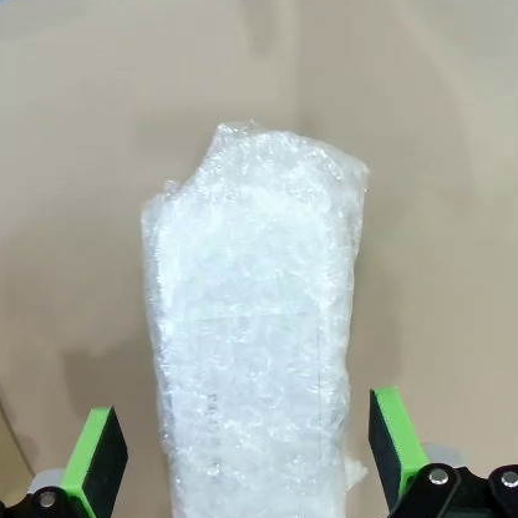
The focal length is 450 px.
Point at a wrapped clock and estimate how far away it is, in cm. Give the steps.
Position in the image: (254, 300)
Opposite edges: (152, 340), (346, 350)
Span in pixels = √((346 - 152)² + (350 - 340)²) = 194 px
Actual span ≈ 5.5 cm
Depth = focal length × actual span / span in pixels = 450 × 5.5 / 194 = 12.8 cm
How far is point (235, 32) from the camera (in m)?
0.182
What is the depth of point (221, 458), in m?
0.125
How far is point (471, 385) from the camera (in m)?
0.205
